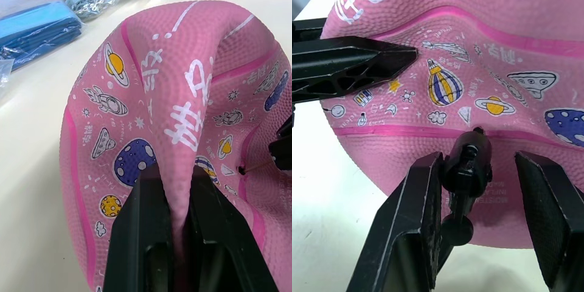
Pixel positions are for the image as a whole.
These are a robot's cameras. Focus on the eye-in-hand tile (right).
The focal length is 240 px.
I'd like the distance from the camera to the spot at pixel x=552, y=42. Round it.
3in
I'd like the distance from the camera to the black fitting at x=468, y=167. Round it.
3in
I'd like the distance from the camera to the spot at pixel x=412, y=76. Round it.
5in
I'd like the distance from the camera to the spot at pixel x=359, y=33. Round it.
4in
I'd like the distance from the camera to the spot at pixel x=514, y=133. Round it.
4in
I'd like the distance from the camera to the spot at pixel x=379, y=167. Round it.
5in
